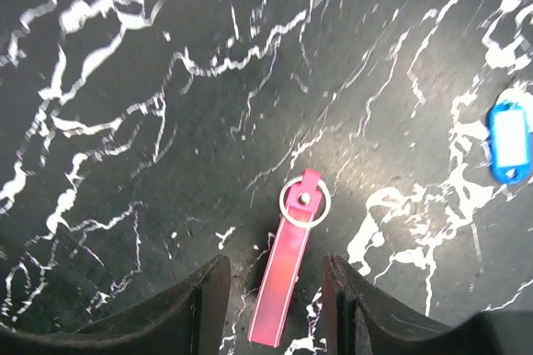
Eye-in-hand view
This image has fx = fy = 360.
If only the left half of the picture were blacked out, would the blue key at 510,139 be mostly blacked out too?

No

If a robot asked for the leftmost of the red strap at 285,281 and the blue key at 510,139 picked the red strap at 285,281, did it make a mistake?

No

